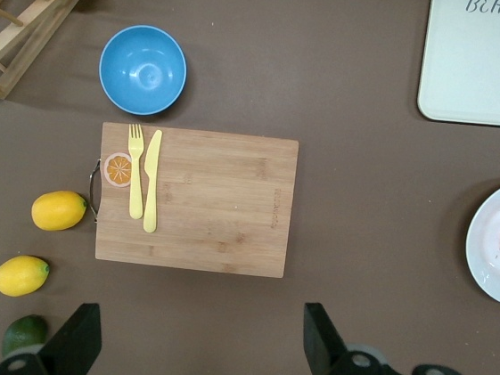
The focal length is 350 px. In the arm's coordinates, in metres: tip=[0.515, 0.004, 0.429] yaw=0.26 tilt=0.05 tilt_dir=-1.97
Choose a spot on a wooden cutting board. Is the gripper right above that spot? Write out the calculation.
Wooden cutting board: pixel (225, 185)
Spot straight below the gripper: (226, 185)
Error right in the image ≈ -0.003 m
Error up in the image ≈ 0.000 m
Image right, in the arm's axes = (cos(yaw), sin(yaw)) = (cos(0.26), sin(0.26)) = (0.966, 0.257)
Image up, in the arm's axes = (-sin(yaw), cos(yaw)) = (-0.257, 0.966)
Move = error right × image right + error up × image up = -0.003 × (0.966, 0.257) + 0.000 × (-0.257, 0.966) = (-0.003, -0.001) m
New position = tip + move = (0.515, 0.004) + (-0.003, -0.001) = (0.512, 0.003) m
Distance to move = √((-0.003)² + (-0.001)²) = 0.003 m
Lined up (within 0.02 m)? 0.003 < 0.02, so yes
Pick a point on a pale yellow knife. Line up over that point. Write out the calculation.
Pale yellow knife: pixel (151, 162)
Spot straight below the gripper: (226, 185)
Error right in the image ≈ -0.124 m
Error up in the image ≈ 0.040 m
Image right, in the arm's axes = (cos(yaw), sin(yaw)) = (cos(0.26), sin(0.26)) = (0.966, 0.257)
Image up, in the arm's axes = (-sin(yaw), cos(yaw)) = (-0.257, 0.966)
Move = error right × image right + error up × image up = -0.124 × (0.966, 0.257) + 0.040 × (-0.257, 0.966) = (-0.130, 0.007) m
New position = tip + move = (0.515, 0.004) + (-0.130, 0.007) = (0.385, 0.011) m
Distance to move = √((-0.130)² + 0.007²) = 0.130 m
Lined up before moving (within 0.02 m)? 0.130 ≥ 0.02, so no
